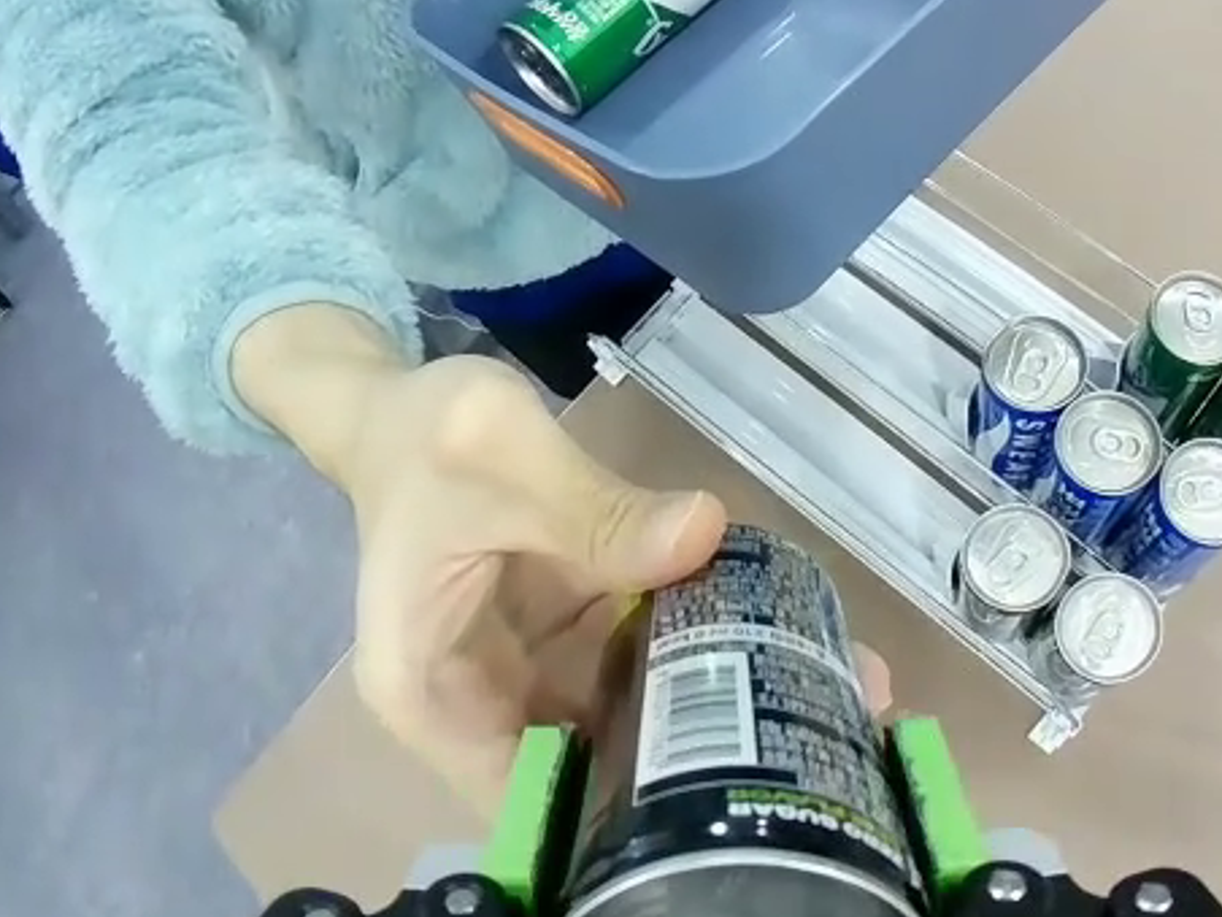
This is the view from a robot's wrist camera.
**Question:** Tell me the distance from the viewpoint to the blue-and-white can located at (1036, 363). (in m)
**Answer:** 0.457 metres.

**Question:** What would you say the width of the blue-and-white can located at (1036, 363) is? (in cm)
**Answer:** 4.3 centimetres.

